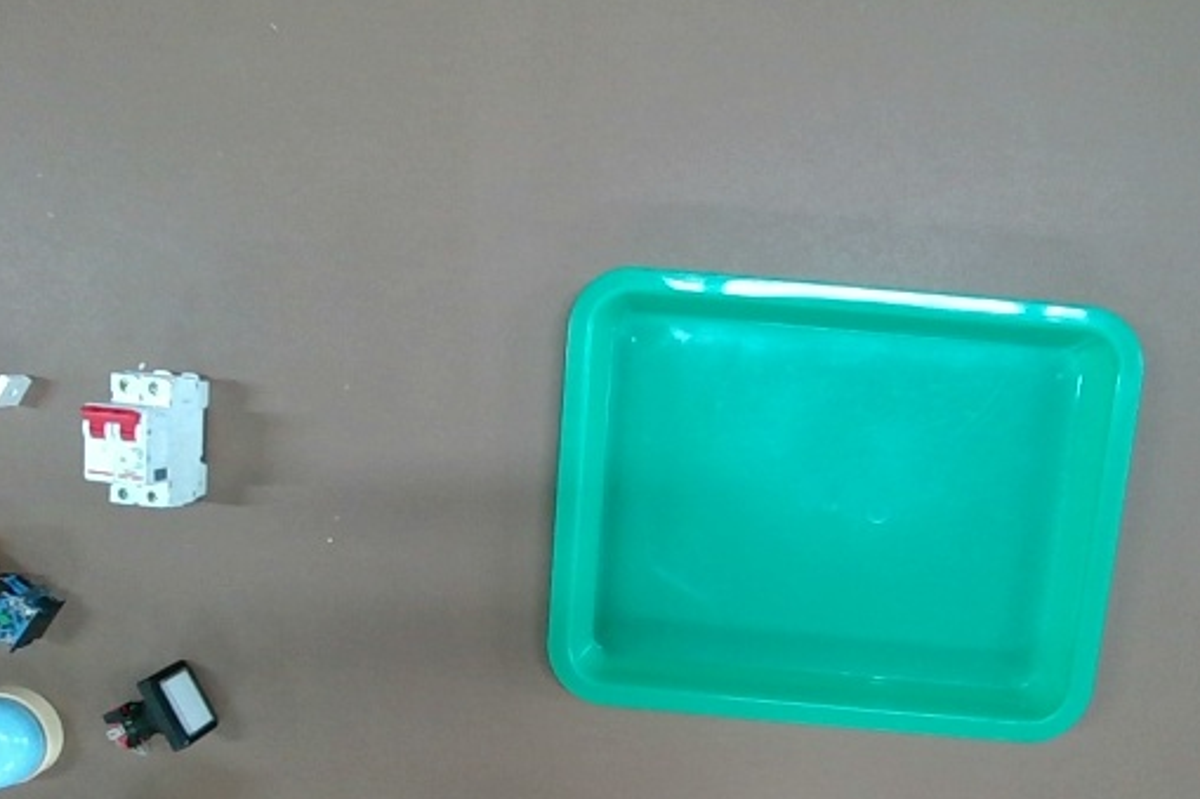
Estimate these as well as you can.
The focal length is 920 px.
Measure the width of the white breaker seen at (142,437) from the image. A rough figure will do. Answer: Best guess: 7 centimetres.
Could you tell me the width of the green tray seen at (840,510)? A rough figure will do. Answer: The green tray seen at (840,510): about 33 centimetres.
